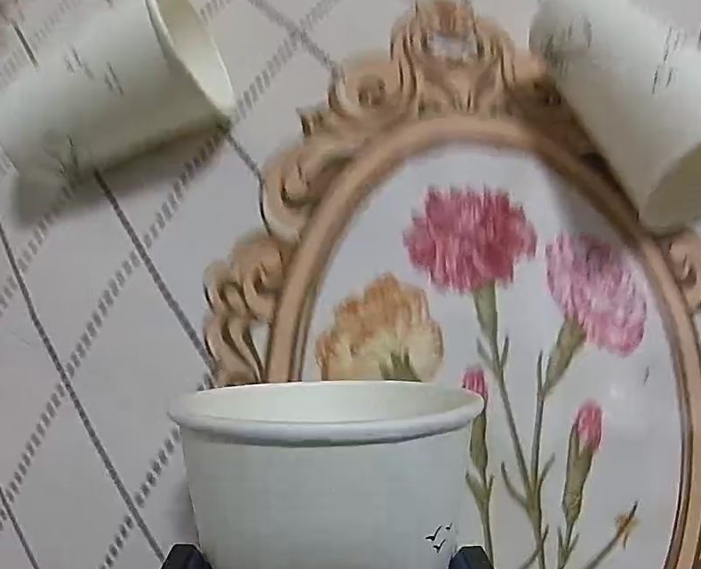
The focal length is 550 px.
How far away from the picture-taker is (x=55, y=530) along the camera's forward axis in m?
0.180

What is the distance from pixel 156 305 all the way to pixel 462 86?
0.514ft

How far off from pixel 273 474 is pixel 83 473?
0.459ft

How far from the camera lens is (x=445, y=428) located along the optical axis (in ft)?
0.311

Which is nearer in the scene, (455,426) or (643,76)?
(455,426)

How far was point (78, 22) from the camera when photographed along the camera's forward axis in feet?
0.904

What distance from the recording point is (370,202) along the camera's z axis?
0.689ft

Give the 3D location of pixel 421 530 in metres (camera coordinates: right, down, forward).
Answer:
(0.014, 0.045, 0.093)

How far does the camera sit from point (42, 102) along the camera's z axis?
0.606 ft

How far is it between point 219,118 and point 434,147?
0.087 metres

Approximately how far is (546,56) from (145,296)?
0.186m

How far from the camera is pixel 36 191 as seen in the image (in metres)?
0.235

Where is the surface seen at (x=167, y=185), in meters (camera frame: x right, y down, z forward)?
(-0.077, -0.045, 0.224)

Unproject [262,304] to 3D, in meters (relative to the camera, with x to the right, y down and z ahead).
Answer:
(-0.032, 0.007, 0.201)

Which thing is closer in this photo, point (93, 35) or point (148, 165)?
point (93, 35)

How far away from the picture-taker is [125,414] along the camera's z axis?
0.632ft

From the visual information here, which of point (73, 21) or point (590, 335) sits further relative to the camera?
point (73, 21)

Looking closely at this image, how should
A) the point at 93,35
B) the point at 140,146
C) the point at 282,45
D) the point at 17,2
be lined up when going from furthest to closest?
the point at 17,2
the point at 282,45
the point at 140,146
the point at 93,35

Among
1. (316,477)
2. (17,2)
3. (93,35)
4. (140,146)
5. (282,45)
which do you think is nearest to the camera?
(316,477)

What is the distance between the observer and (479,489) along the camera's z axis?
0.562 ft

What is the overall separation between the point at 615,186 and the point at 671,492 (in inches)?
4.74

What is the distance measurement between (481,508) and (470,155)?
134 mm

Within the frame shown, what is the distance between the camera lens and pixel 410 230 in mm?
205
